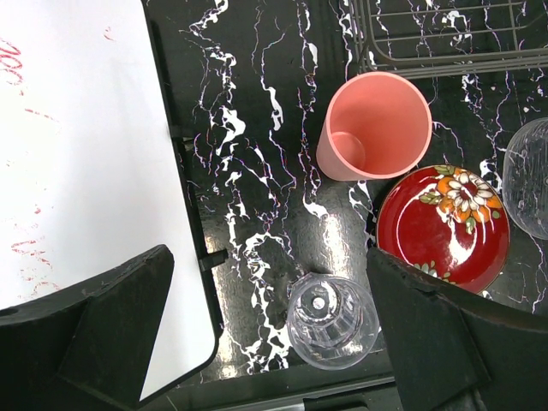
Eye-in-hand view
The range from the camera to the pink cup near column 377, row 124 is 34.2cm.
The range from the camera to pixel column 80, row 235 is 27.1cm.
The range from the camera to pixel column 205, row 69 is 39.3cm.
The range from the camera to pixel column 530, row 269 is 40.1cm.
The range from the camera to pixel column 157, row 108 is 35.6cm.
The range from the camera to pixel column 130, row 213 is 30.9cm.
